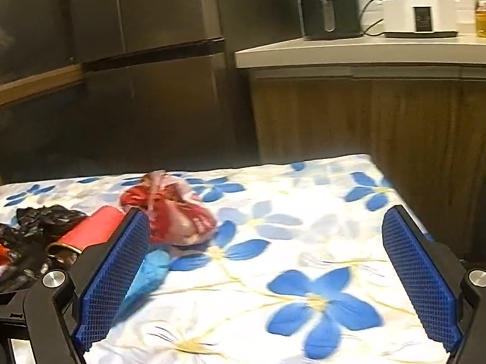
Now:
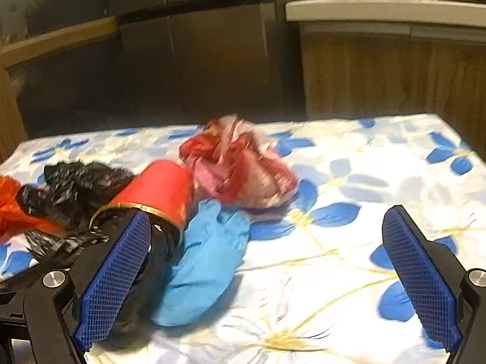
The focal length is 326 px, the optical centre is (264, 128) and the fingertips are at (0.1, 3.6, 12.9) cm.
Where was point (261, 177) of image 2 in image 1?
[182, 221]
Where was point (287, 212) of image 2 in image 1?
[207, 248]
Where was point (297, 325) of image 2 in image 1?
[202, 335]
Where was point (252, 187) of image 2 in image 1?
[175, 229]
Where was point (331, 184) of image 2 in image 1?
[250, 224]
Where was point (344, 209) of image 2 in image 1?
[255, 245]
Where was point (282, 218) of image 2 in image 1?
[202, 253]
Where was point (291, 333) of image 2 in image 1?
[197, 341]
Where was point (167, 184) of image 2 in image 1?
[108, 227]
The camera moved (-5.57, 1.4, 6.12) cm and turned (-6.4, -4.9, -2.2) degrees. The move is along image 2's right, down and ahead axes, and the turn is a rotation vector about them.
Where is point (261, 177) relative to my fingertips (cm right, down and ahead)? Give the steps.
Same point in image 1: (182, 221)
Lens distortion: too large to triangulate
Depth ≈ 25.6 cm
Right of the camera = (x − centre x) × depth / focal length = (261 − 264) × 25.6 / 326 = -0.2 cm
Down from the camera = (y − centre y) × depth / focal length = (177 − 128) × 25.6 / 326 = 3.8 cm
From the fingertips = (right, down, depth) − fingertips = (-0.2, 3.8, 25.6) − (0.1, 3.6, 12.9) = (-0.3, 0.2, 12.7) cm
Between the fingers? no
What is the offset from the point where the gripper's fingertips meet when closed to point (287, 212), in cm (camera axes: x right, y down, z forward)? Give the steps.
Same point in image 1: (207, 248)
Lens distortion: too large to triangulate
Depth ≈ 27.7 cm
Right of the camera ≈ 2.0 cm
Down from the camera ≈ 7.4 cm
From the fingertips = (right, down, depth) − fingertips = (2.0, 7.4, 27.7) − (0.1, 3.6, 12.9) = (1.9, 3.8, 14.8) cm
Between the fingers? no
